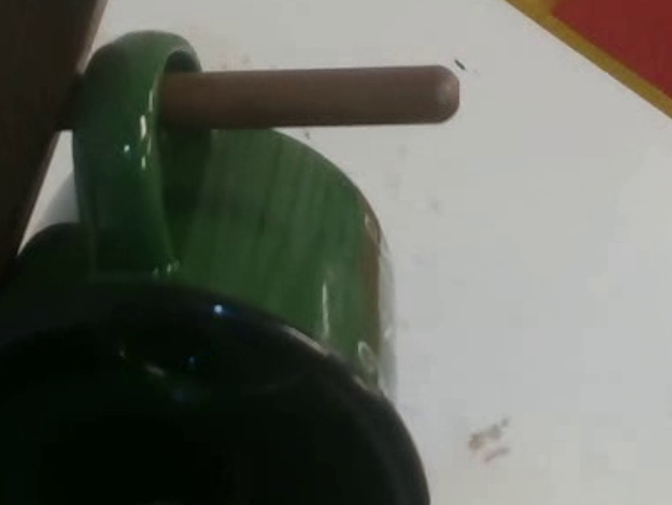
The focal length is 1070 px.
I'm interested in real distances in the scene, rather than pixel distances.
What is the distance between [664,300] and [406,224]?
12.6 cm

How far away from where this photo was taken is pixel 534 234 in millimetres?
466

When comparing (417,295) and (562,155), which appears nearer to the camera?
(417,295)

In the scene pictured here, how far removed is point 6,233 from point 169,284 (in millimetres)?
40

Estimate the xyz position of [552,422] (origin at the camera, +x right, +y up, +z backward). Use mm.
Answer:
(77, -61, -387)

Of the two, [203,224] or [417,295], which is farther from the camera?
[417,295]

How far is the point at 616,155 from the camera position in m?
0.547

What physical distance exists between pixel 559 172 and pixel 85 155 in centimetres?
37.4

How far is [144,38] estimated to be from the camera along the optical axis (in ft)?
0.598

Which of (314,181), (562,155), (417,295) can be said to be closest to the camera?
(314,181)

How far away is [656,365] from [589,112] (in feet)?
0.572

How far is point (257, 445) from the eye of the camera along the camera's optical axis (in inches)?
6.53

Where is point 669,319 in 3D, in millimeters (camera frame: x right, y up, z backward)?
(142, -29, -466)

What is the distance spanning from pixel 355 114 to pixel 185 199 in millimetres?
33

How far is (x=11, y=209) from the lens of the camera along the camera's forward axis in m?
0.180

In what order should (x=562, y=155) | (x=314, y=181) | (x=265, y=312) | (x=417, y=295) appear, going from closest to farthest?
1. (x=265, y=312)
2. (x=314, y=181)
3. (x=417, y=295)
4. (x=562, y=155)

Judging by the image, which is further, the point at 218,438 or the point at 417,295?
the point at 417,295

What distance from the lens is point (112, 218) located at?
16.5cm

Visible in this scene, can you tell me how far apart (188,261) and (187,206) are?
0.043ft

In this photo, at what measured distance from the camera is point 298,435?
0.551ft

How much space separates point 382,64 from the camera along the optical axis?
0.509 m

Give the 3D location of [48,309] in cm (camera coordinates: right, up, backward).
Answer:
(-4.3, -0.9, -15.9)

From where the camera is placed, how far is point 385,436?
16.9cm
